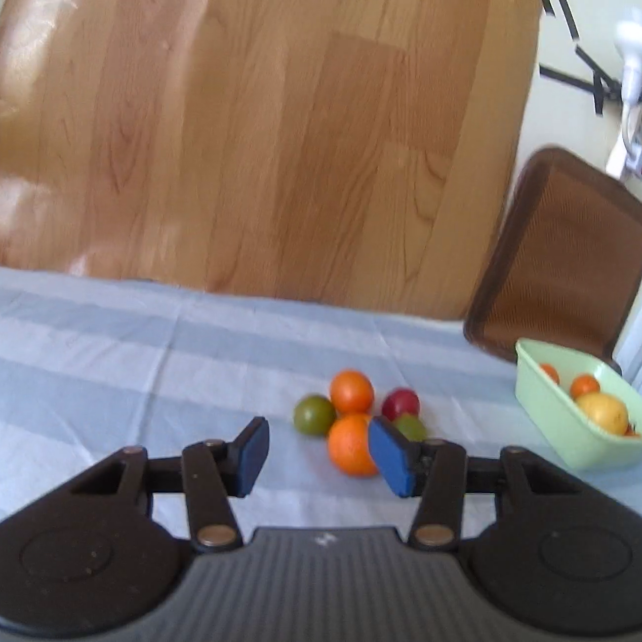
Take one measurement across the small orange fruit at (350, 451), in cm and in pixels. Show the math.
Real span ≈ 3.7 cm
Edges: (346, 415), (354, 475)
Span in the image = sqrt((354 - 346)^2 + (475 - 415)^2) = 61 px
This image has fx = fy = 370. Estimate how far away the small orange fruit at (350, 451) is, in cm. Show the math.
Depth = focal length * real span / span in the image = 370 * 3.7 / 61 = 22.4 cm
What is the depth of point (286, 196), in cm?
40.6
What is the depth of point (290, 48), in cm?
31.7
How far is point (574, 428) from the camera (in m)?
0.253
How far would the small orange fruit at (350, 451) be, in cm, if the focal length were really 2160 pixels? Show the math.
Depth = focal length * real span / span in the image = 2160 * 3.7 / 61 = 131.0 cm
